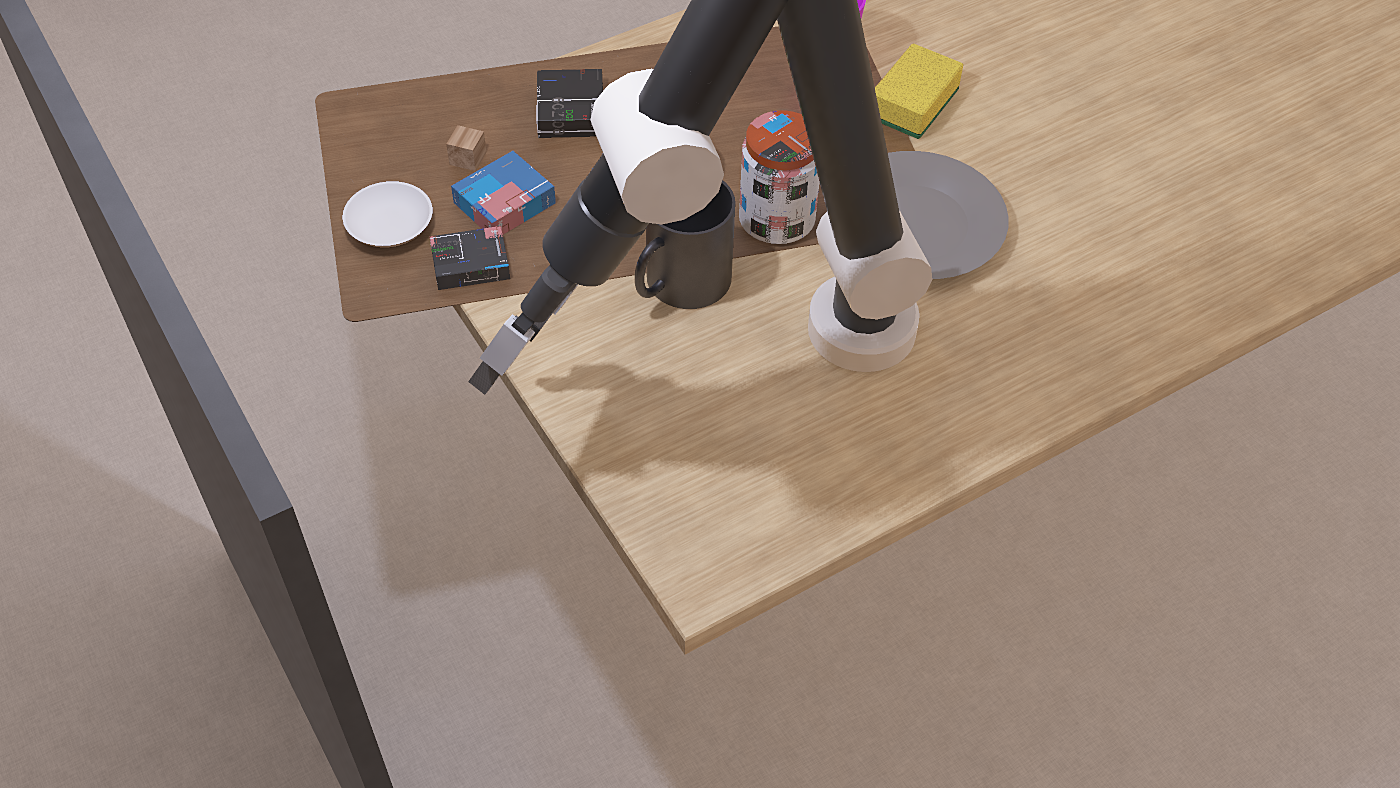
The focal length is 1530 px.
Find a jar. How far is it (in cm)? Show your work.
Pixel: (778, 179)
Edges: (776, 243), (783, 111)
Apparent span = √((783 - 776)² + (243 - 111)²) = 132 px
Real span ≈ 13.6 cm
Distance = focal length · real span / apparent span = 1530 · 13.6 / 132 = 157.6 cm
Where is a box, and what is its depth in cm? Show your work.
Pixel: (503, 193)
Edges: (467, 215), (539, 173)
Apparent span = √((539 - 467)² + (215 - 173)²) = 83 px
Real span ≈ 9.1 cm
Distance = focal length · real span / apparent span = 1530 · 9.1 / 83 = 167.7 cm
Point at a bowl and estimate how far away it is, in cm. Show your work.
Pixel: (387, 214)
Edges: (343, 214), (431, 214)
Apparent span = 431 - 343 = 88 px
Real span ≈ 9.2 cm
Distance = focal length · real span / apparent span = 1530 · 9.2 / 88 = 160.0 cm
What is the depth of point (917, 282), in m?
1.43
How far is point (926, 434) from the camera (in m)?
1.46
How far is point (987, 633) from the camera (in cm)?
207.4
